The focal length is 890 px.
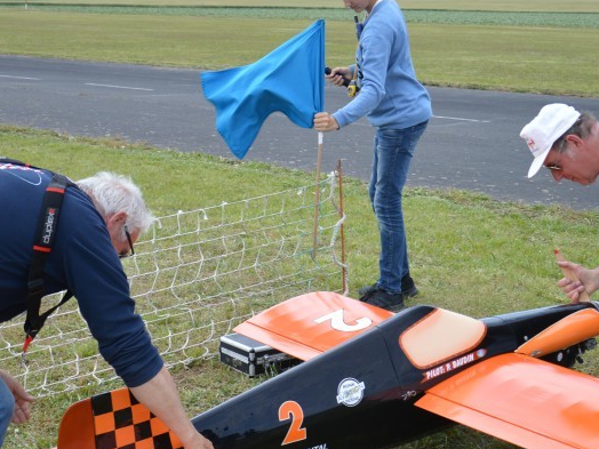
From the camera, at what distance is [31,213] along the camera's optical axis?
11.0ft

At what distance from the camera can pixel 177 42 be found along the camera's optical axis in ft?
136

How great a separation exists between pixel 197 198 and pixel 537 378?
662cm

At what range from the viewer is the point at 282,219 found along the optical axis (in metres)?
9.91

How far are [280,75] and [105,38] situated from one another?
39.6m

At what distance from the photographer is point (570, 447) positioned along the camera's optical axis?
4.10 m

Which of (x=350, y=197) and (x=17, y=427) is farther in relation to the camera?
(x=350, y=197)

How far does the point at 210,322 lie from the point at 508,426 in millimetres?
3222

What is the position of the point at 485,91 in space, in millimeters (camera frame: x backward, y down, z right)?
(-22555, -3391, 4752)

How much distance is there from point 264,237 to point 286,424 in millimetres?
5047

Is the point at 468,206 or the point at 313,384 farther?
the point at 468,206

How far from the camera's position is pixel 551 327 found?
208 inches

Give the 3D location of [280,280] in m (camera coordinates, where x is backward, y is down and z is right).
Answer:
(-8.00, 0.50, -0.16)

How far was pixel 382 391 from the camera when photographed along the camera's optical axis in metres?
4.63

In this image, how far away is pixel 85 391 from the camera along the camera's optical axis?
5.91 m

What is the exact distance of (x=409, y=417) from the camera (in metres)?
4.75

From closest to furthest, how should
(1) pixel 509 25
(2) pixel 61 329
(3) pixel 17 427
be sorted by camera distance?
(3) pixel 17 427 → (2) pixel 61 329 → (1) pixel 509 25

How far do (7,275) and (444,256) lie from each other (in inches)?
225

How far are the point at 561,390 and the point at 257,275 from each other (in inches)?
158

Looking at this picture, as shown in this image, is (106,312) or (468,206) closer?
(106,312)

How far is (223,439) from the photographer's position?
4.15 metres

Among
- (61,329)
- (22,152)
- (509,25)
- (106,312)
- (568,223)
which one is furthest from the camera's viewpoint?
(509,25)

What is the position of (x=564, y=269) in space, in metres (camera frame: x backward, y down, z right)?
(-4.90, 0.25, 1.47)
